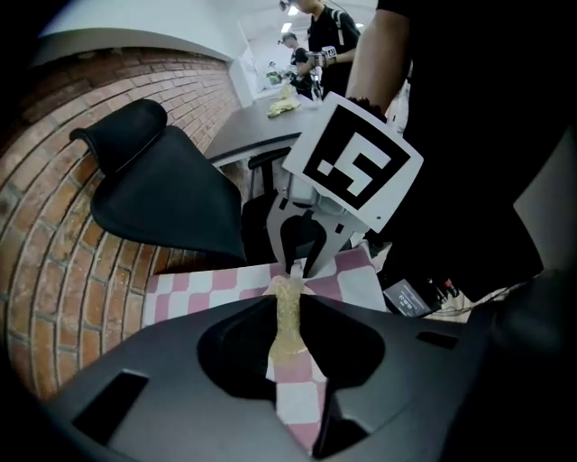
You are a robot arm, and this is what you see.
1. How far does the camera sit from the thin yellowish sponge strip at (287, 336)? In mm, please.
about 94 mm
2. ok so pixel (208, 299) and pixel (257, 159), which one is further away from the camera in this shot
pixel (257, 159)
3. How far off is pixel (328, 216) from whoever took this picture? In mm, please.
about 146 mm
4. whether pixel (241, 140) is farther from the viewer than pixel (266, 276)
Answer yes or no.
yes
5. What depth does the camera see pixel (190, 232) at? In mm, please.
about 332 mm
